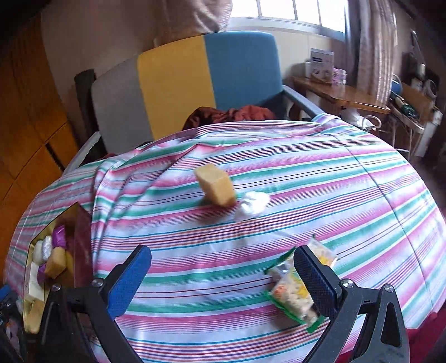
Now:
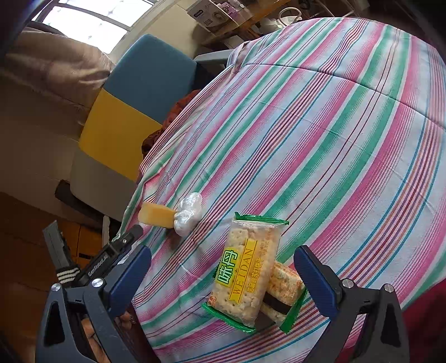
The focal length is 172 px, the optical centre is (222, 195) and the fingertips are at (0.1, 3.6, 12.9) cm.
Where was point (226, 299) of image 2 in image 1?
[293, 292]
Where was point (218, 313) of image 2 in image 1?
[277, 303]
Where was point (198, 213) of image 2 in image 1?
[260, 211]
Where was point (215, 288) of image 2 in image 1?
[286, 281]
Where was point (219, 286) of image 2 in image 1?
[291, 280]
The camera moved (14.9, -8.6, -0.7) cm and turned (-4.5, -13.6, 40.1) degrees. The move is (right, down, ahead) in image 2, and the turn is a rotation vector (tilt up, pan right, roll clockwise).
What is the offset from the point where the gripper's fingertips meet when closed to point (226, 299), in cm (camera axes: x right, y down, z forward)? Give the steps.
In image 1: (293, 292)
Lens distortion: too large to triangulate
Depth by eye ≈ 13.5 cm
Right of the camera ≈ 0.4 cm
Down from the camera ≈ 9.4 cm
From the fingertips = (right, down, depth) - fingertips = (0.4, 9.4, 13.5) - (0.1, 3.6, 12.9) = (0.3, 5.8, 0.6) cm
Between the fingers? no
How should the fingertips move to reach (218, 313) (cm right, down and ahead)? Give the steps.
In image 1: (277, 303)
Lens distortion: too large to triangulate
Depth by eye ≈ 13.8 cm
Right of the camera ≈ -0.4 cm
Down from the camera ≈ 11.4 cm
From the fingertips = (right, down, depth) - fingertips = (-0.4, 11.4, 13.8) - (0.1, 3.6, 12.9) = (-0.5, 7.8, 0.9) cm
Between the fingers? no
